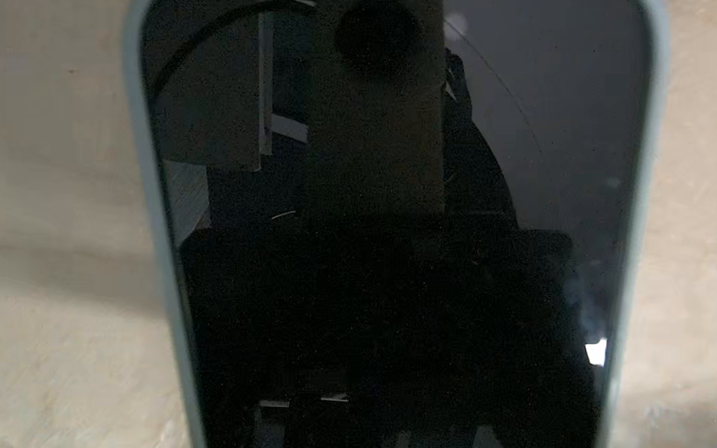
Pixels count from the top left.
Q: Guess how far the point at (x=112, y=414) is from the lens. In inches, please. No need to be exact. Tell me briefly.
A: 5 inches, roughly.
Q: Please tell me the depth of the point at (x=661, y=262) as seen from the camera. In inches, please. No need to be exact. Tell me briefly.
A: Maybe 4 inches.
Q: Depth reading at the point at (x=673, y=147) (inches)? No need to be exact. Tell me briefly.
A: Around 4 inches.
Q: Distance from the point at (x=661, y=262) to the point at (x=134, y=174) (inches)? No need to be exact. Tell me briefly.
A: Around 5 inches.
